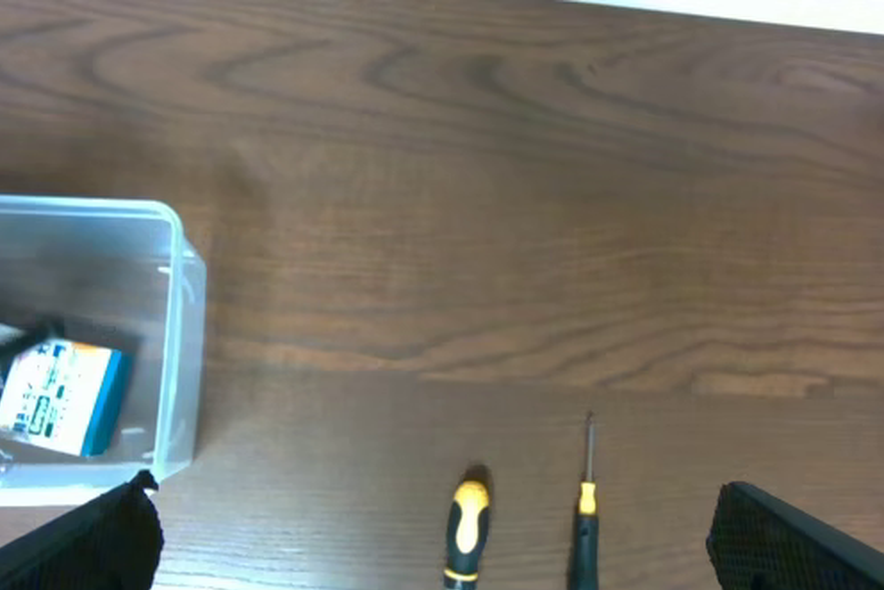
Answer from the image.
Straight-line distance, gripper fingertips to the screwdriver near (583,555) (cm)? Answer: 38.1 centimetres.
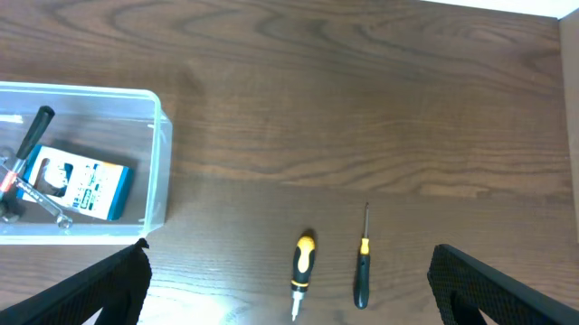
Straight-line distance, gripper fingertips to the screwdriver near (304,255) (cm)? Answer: 33.5 centimetres.
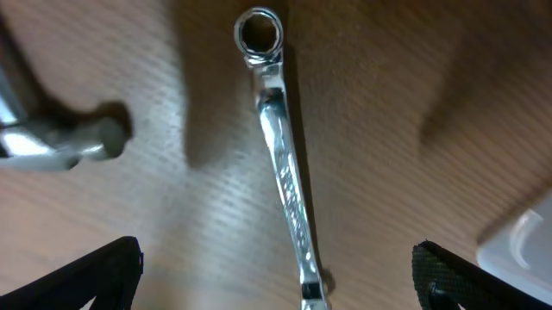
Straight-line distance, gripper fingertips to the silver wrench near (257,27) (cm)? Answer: 7.6 centimetres.
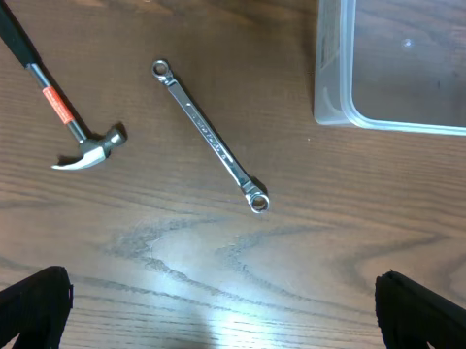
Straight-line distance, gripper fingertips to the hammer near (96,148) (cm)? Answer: 22.0 centimetres.
